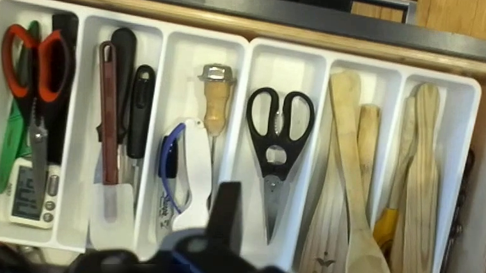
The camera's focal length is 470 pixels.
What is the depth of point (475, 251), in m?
0.56
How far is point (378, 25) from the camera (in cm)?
50.4
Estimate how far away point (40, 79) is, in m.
0.54
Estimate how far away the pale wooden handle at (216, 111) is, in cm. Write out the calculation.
Physical size ≈ 6.5 cm
Edge pixels: (216, 135), (217, 81)
Size in pixels = √((217 − 216)² + (135 − 81)²) = 54 px
Depth = focal length × physical size ÷ size in pixels = 470 × 6.5 ÷ 54 = 56.6 cm
